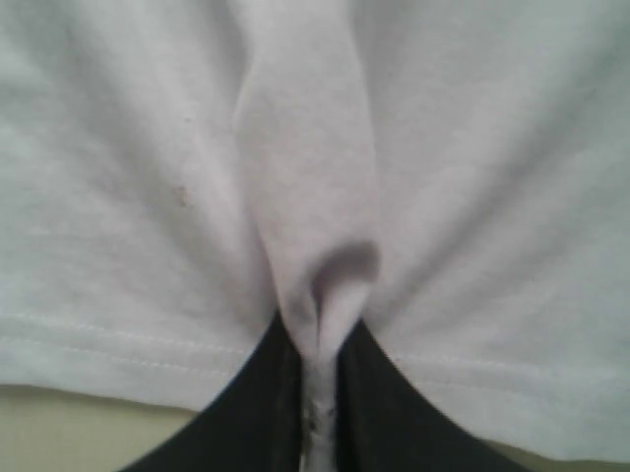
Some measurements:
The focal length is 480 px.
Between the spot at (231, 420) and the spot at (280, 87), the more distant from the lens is the spot at (280, 87).
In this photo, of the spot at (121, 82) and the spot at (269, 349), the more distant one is the spot at (121, 82).
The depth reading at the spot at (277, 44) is 107mm.
